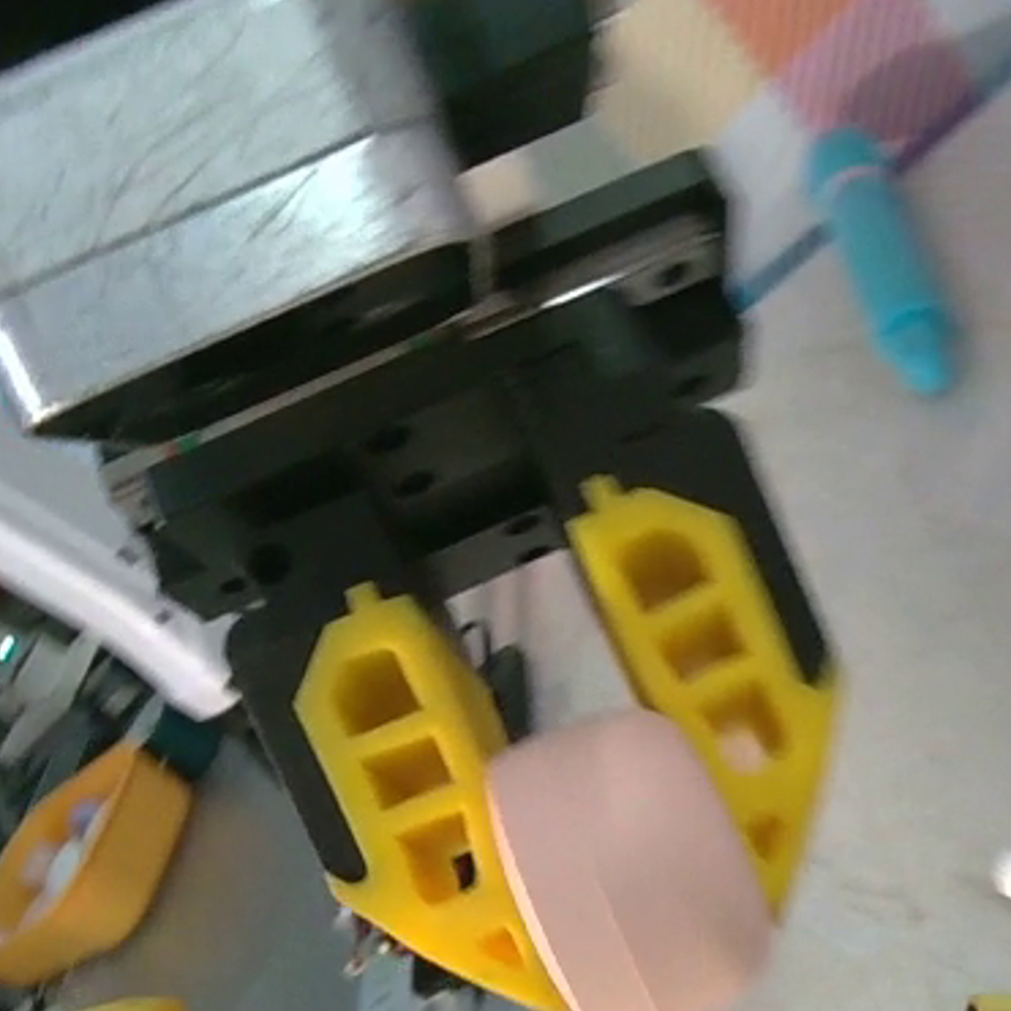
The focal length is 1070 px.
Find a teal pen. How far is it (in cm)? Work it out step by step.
Location: (857, 197)
Opposite edges: (852, 276), (922, 246)
Apparent size = √((922 - 852)² + (276 - 246)²) = 76 px
Real size ≈ 3.6 cm
Distance from the camera = focal length × real size / apparent size = 1070 × 3.6 / 76 = 50.7 cm
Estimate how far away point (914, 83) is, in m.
0.625
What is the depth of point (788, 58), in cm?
61.5
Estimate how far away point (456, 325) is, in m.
0.142
